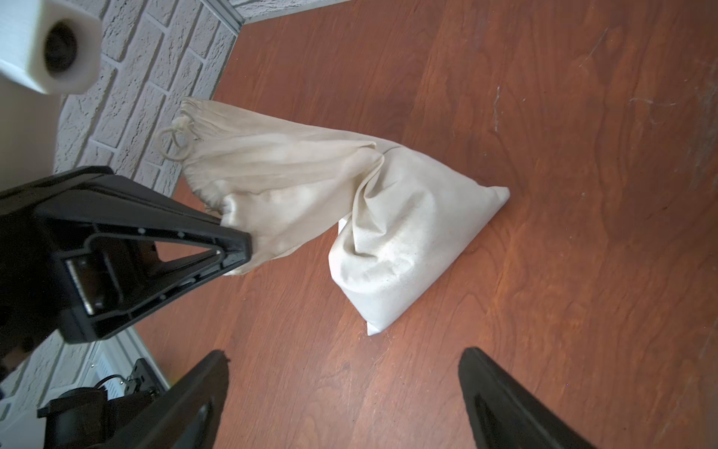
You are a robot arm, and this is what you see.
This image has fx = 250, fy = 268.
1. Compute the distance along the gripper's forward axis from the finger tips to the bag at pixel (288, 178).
0.095 meters
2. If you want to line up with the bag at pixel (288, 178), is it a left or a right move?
left
